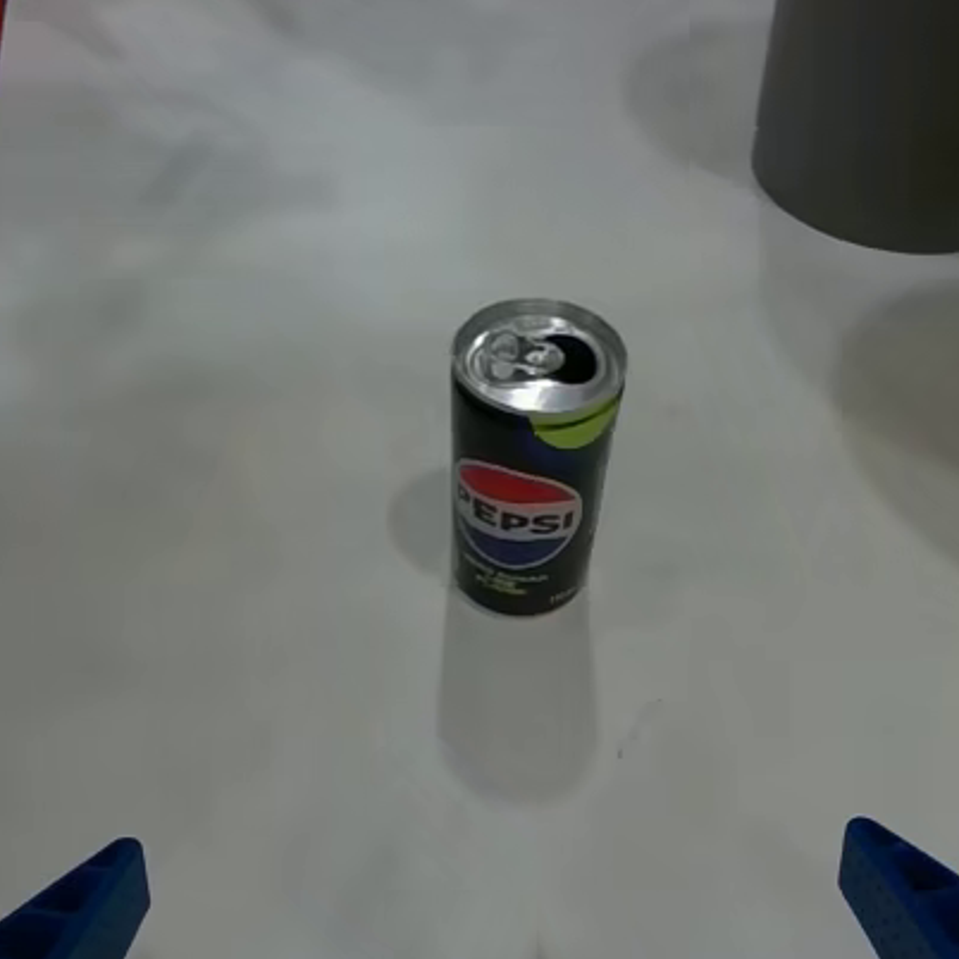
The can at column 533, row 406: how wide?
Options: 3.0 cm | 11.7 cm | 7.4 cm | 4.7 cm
4.7 cm
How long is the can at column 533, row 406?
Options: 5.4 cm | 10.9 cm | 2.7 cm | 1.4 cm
10.9 cm
